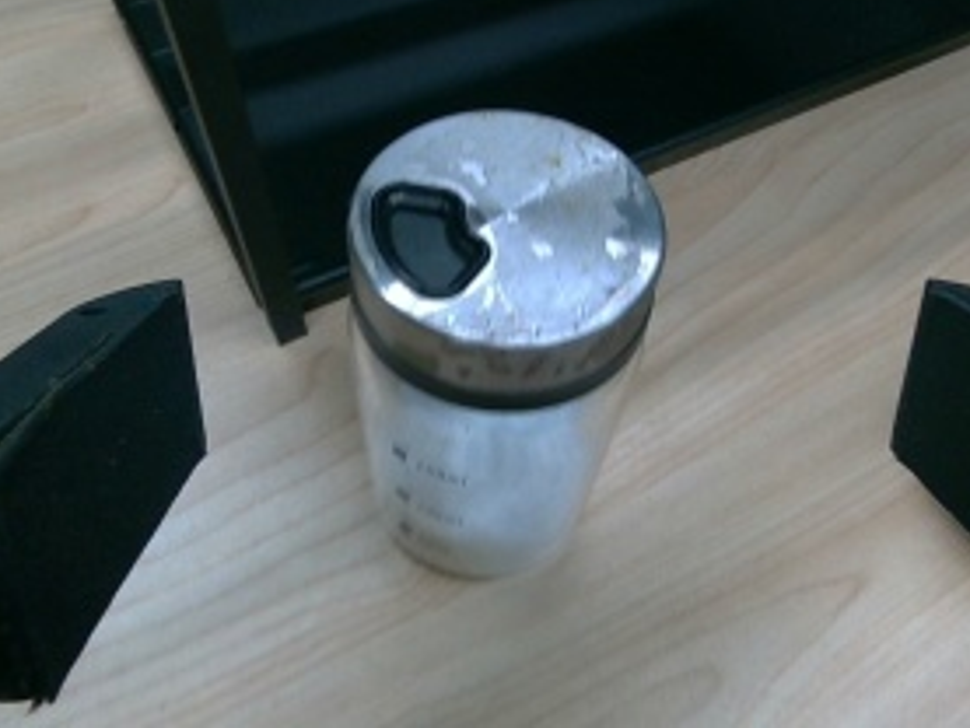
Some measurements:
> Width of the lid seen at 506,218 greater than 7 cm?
No
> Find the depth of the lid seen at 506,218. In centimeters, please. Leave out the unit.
12.6
